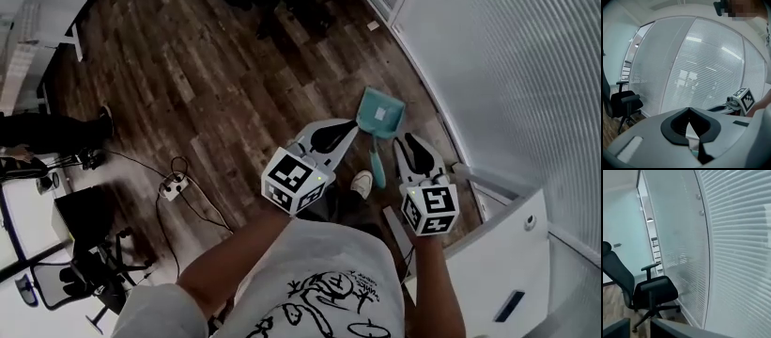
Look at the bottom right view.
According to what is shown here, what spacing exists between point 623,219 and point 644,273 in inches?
59.81

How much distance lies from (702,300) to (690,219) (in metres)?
0.667

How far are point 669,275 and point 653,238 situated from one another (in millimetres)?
1535

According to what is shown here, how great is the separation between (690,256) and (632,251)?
188.6 centimetres

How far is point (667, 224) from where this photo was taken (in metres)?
1.186

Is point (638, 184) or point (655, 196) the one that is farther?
point (638, 184)

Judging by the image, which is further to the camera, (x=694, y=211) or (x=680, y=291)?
(x=680, y=291)

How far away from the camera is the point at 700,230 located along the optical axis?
0.731 metres

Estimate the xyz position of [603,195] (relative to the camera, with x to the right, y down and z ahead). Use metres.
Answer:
(-1.865, -1.614, 1.751)

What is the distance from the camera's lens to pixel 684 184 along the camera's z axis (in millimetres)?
723

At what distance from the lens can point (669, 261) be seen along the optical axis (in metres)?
1.403

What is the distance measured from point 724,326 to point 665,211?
1.233 metres

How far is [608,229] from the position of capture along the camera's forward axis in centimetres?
188.6

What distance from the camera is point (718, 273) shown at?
0.662 metres

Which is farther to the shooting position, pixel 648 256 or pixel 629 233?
pixel 648 256

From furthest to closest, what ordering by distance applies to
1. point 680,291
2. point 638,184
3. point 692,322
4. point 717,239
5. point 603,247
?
point 638,184
point 680,291
point 692,322
point 603,247
point 717,239

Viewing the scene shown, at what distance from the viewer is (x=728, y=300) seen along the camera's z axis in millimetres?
600

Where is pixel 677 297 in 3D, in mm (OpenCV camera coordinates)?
(-76, 423, 933)

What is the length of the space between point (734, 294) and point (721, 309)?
0.170 m

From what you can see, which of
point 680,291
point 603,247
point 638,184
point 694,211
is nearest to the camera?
point 694,211

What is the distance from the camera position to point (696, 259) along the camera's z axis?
0.855 metres

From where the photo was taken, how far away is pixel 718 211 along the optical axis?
57.6 cm

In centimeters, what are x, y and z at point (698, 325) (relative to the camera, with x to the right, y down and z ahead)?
(18.1, 73.0, 93.6)
